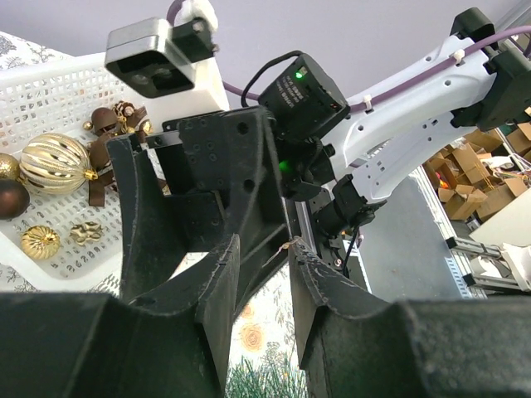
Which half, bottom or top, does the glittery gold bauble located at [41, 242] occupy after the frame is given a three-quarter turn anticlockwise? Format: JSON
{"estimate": "top"}

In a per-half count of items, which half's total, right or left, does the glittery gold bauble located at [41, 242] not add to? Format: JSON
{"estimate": "right"}

